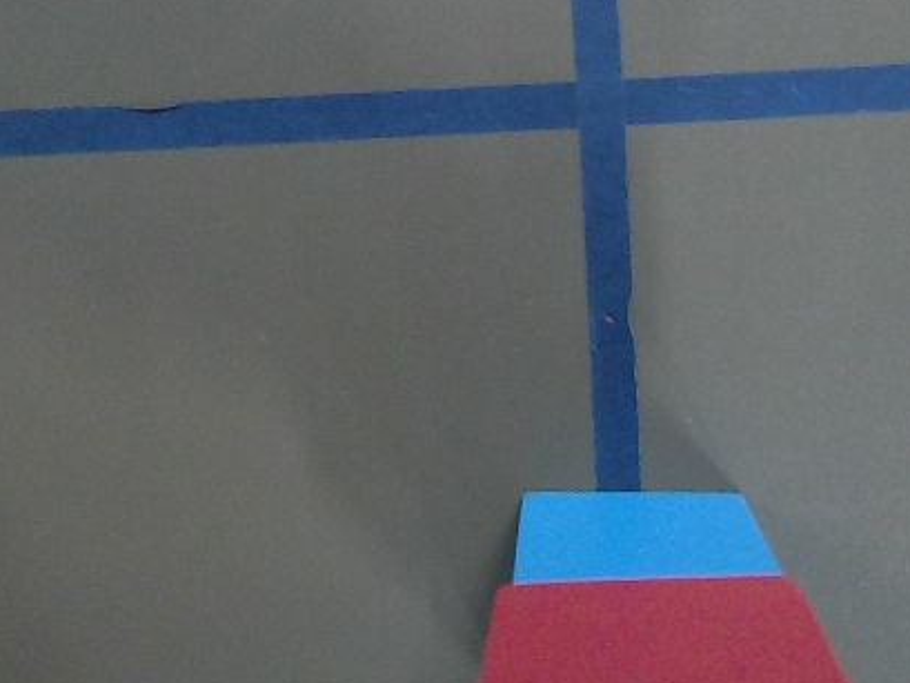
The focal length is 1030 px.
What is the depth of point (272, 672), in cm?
23.1
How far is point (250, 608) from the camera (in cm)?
23.0
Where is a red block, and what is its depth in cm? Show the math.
Location: (632, 655)
Edges: (488, 654), (833, 654)
Apparent size = 833 - 488 = 345 px
Real size ≈ 4.8 cm
Distance = focal length · real size / apparent size = 1030 · 4.8 / 345 = 14.3 cm
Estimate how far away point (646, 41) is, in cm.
22.1
